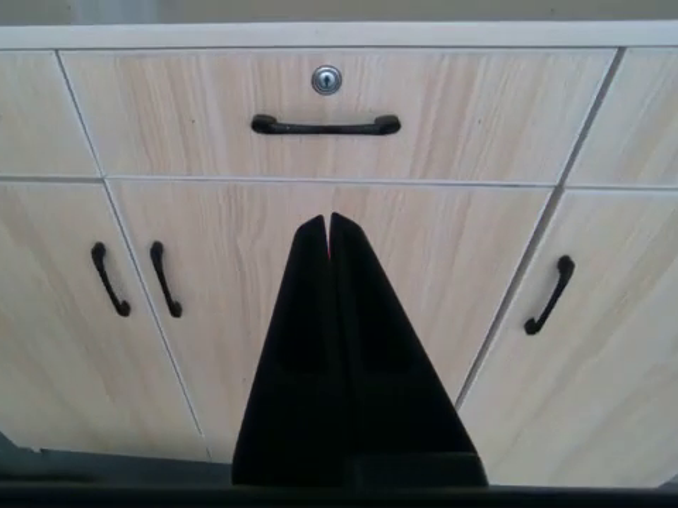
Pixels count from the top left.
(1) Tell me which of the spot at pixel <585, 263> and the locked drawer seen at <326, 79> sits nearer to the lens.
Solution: the locked drawer seen at <326, 79>
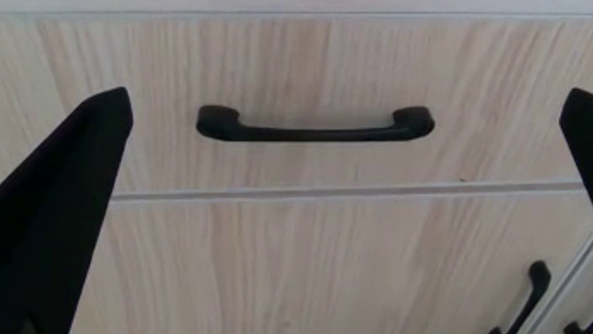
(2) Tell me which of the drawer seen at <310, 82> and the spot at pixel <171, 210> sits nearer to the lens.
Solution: the drawer seen at <310, 82>
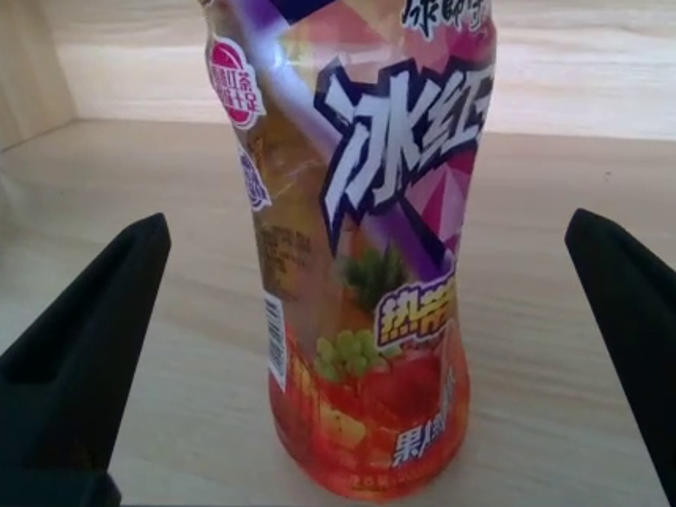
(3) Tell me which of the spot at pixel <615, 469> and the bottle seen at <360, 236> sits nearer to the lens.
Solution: the bottle seen at <360, 236>
